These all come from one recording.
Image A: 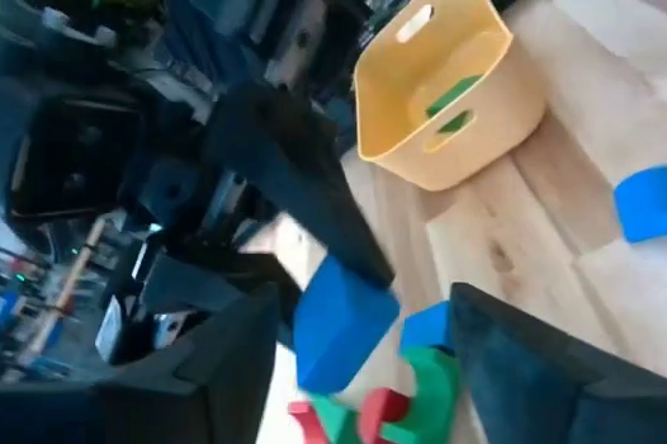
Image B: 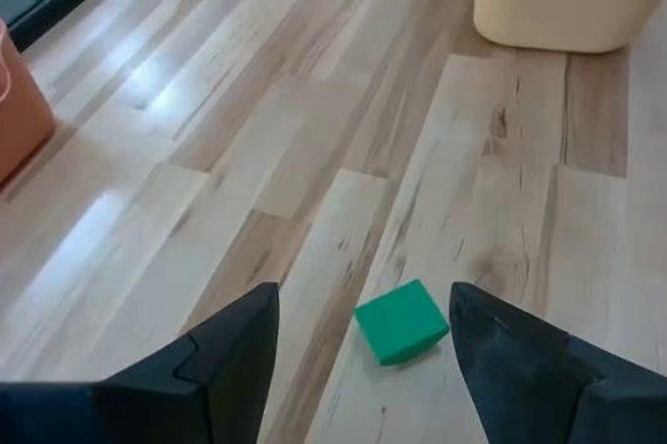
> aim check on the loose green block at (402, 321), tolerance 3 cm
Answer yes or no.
No.
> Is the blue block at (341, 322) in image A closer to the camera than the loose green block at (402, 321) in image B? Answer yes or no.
Yes.
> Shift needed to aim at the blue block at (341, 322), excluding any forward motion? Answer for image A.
Left by 0.7 cm, down by 0.5 cm.
